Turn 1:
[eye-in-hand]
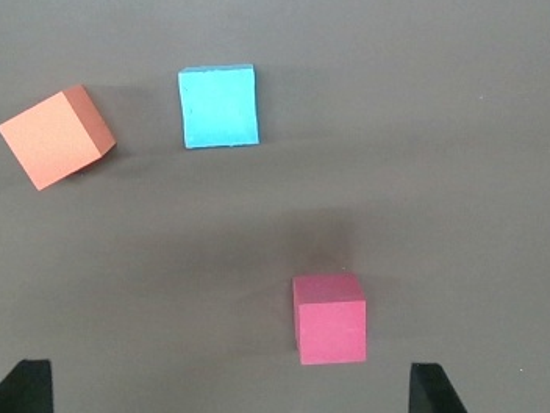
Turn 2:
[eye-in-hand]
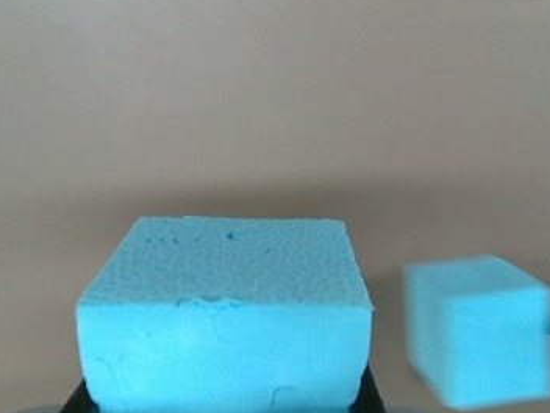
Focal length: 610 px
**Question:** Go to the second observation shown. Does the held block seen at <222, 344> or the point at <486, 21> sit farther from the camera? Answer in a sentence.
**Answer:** The point at <486, 21> sits farther back.

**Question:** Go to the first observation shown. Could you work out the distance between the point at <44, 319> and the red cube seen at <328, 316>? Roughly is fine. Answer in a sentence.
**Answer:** My estimate is 268 millimetres.

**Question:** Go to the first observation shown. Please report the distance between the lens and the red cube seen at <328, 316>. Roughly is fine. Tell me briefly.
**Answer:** Approximately 532 millimetres.

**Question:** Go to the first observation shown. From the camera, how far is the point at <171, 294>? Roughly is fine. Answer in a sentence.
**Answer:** The camera is 582 millimetres from the point at <171, 294>.

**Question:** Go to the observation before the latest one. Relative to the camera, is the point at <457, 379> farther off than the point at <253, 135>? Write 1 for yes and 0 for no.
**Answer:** 1

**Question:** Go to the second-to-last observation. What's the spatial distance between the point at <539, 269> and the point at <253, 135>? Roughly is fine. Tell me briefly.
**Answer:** Around 324 millimetres.

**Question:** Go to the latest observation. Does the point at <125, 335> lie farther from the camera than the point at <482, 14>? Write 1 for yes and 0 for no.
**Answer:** 0

